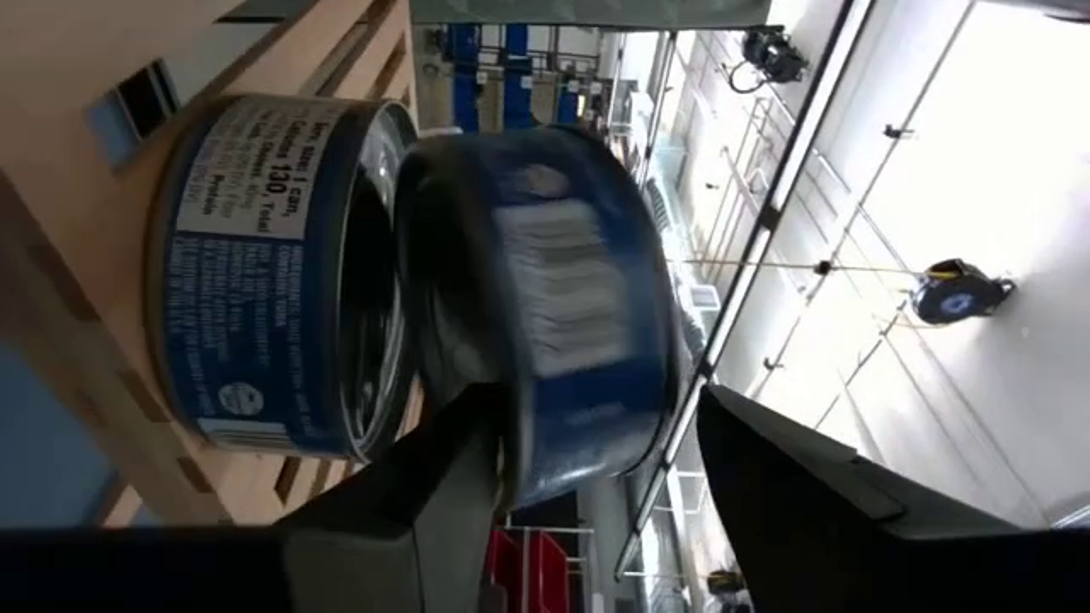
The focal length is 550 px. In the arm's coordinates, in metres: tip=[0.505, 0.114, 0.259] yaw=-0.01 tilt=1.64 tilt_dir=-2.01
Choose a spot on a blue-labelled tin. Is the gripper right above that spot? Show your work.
Blue-labelled tin: pixel (562, 307)
Spot straight below the gripper: (334, 380)
Offset right in the image: about 0.018 m
Offset up in the image: about -0.009 m (measured in the arm's xy plane; from this camera angle, the point appears above the landing spot)
Image right, in the arm's axes = (cos(yaw), sin(yaw)) = (cos(-0.01), sin(-0.01)) = (1.000, -0.010)
Image up, in the arm's axes = (-sin(yaw), cos(yaw)) = (0.010, 1.000)
Move = offset right * image right + offset up * image up = 0.018 * (1.000, -0.010) + (-0.009) * (0.010, 1.000) = (0.018, -0.009) m
New position = tip + move = (0.505, 0.114) + (0.018, -0.009) = (0.523, 0.105) m
Distance to move = sqrt(0.018^2 + (-0.009)^2) = 0.02012 m
Lined up (within 0.02 m)? 0.02012 >= 0.02, so no
